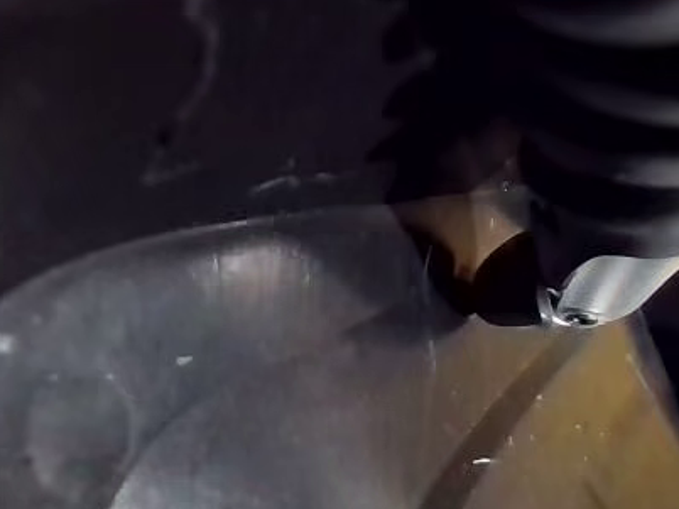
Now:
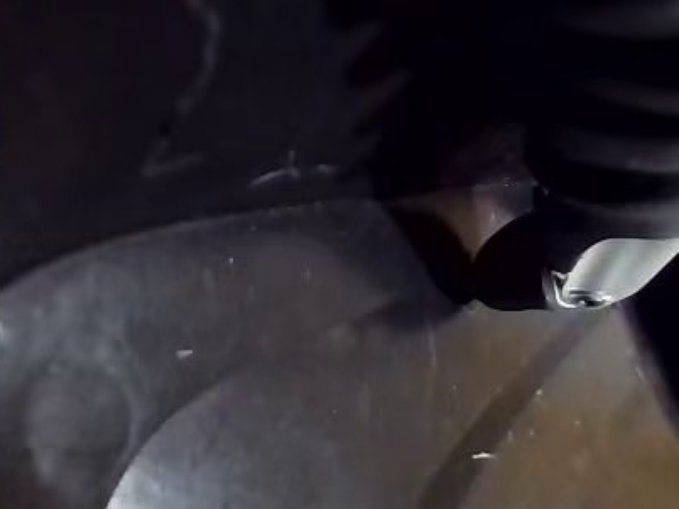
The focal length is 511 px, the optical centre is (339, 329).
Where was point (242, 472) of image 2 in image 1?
moved
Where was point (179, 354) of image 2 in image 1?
moved
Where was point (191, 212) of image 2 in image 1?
on the gripper
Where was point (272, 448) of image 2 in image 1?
moved
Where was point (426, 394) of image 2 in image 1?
moved
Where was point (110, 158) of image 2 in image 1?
on the gripper
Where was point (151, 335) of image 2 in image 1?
moved
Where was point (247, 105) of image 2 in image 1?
on the gripper
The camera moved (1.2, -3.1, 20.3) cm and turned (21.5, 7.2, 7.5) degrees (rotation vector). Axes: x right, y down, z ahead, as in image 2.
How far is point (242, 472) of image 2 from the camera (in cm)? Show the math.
Match in image 1: it moved, so can't triangulate
Depth ~ 7.9 cm
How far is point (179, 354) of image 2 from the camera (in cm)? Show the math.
Match in image 1: it moved, so can't triangulate
Depth ~ 7.7 cm
